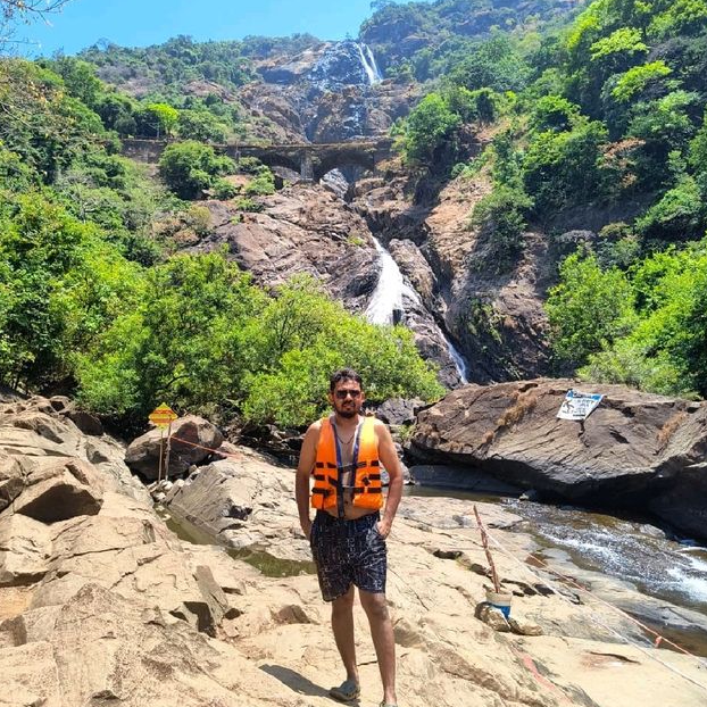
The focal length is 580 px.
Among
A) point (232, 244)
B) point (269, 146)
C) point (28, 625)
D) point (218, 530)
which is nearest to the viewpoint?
point (28, 625)

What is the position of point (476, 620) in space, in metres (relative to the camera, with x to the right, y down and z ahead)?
(1.31, 2.83, 6.18)

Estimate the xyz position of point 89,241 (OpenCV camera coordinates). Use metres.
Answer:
(-14.11, -5.98, 31.05)

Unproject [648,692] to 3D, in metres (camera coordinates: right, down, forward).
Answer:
(2.68, 3.08, 5.28)

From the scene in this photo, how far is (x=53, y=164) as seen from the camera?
43078mm

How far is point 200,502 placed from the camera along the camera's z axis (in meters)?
11.2

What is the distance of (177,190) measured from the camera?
5022cm

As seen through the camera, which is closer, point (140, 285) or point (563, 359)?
point (140, 285)

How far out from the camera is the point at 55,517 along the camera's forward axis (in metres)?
6.14

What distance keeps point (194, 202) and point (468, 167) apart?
2229 cm

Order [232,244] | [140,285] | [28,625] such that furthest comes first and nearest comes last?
[232,244]
[140,285]
[28,625]

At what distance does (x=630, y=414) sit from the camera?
1533 cm

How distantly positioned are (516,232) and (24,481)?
35120 millimetres

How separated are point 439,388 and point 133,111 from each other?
51.5 metres

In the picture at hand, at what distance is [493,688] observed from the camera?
4257mm

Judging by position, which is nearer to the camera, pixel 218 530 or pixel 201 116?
pixel 218 530

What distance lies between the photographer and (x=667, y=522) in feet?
45.2

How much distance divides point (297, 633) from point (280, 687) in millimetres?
1814

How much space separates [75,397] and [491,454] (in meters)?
13.1

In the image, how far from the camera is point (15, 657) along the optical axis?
2733 mm

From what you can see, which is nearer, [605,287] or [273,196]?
[605,287]

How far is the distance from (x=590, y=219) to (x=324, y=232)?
59.6 feet

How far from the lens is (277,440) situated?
20.9 metres
